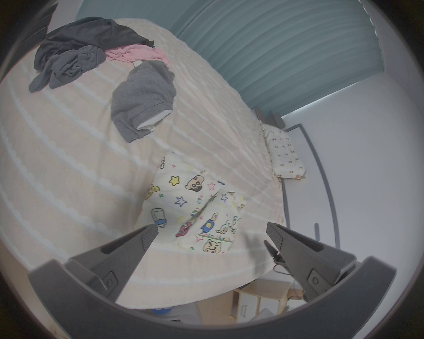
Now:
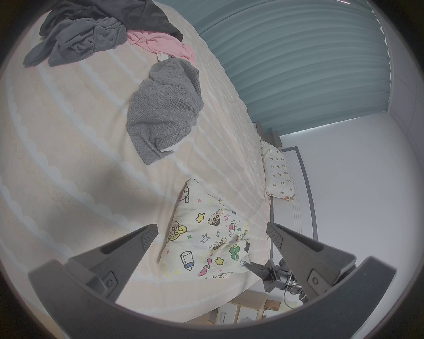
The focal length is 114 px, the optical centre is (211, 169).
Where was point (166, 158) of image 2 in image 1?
[145, 137]
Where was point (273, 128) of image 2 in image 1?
[273, 110]
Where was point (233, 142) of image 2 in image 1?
[221, 124]
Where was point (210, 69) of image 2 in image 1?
[190, 64]
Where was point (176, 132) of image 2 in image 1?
[144, 110]
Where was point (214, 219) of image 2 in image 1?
[194, 185]
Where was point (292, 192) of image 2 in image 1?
[303, 170]
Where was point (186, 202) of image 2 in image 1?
[161, 168]
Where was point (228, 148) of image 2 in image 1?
[215, 129]
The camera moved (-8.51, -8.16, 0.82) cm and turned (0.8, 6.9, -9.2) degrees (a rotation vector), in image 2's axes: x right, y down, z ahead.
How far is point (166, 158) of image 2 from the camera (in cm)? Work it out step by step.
In image 1: (145, 137)
Lens distortion: too large to triangulate
Estimated depth: about 22.7 cm
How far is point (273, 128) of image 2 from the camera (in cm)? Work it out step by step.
In image 1: (273, 110)
Lens distortion: too large to triangulate
Estimated depth: about 156.0 cm
